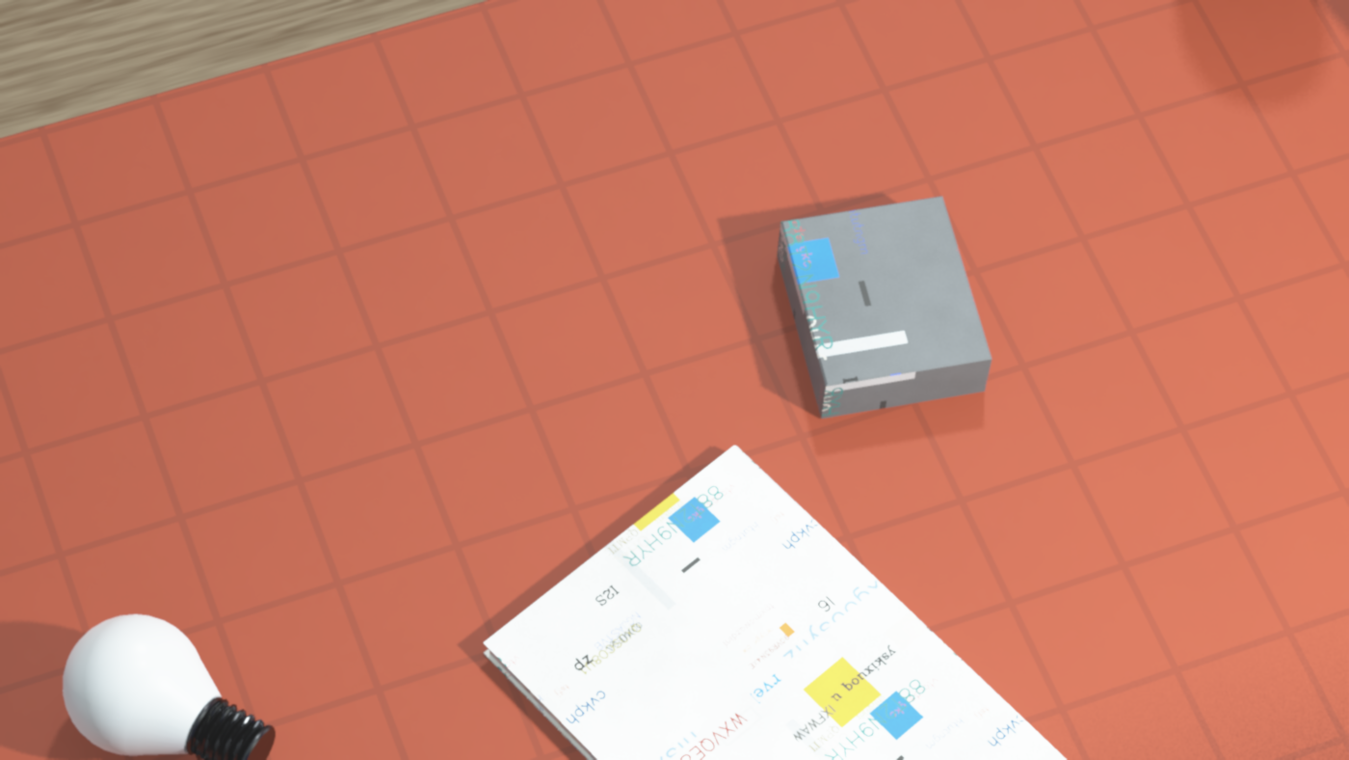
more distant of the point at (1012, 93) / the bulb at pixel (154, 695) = the point at (1012, 93)
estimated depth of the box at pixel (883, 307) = 152cm
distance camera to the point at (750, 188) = 158cm
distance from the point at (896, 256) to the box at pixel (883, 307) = 3cm
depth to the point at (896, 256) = 153cm
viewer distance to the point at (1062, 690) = 146cm
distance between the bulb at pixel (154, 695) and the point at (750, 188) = 36cm
